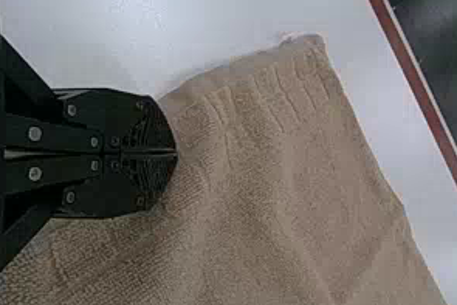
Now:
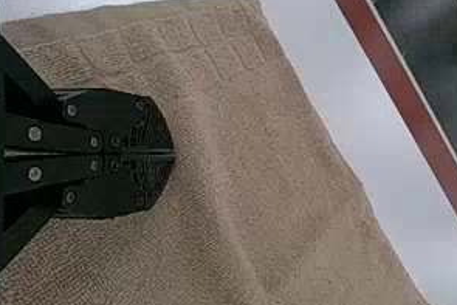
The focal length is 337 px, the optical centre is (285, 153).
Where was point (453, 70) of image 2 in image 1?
out of view
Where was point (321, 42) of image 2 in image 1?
[374, 73]
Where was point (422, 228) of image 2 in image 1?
[450, 242]
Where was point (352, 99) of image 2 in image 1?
[397, 125]
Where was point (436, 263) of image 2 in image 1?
out of view
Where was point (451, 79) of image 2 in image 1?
out of view
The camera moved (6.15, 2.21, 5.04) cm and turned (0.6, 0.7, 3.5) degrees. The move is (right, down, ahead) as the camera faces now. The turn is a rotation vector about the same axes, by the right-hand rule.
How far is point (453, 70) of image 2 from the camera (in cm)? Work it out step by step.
Same point in image 1: out of view, so can't triangulate
Estimated depth ≈ 393.5 cm
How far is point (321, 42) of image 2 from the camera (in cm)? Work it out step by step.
Same point in image 1: (374, 73)
Lens distortion: small
With the camera's turn undone = (374, 73) rotated by (-0.6, -0.7, -3.5) degrees = (364, 72)
Disparity in x = 364 - 321 = 43 px
Pixels from centre = 364 - 285 = 79 px
Depth = (focal length · move right - pixels from centre · move ahead) / disparity = (337 · 6.15 - 79 · 5.04) / 43 = (2072.55 - 398.16) / 43 = 1674.39 / 43 = 38.9 cm
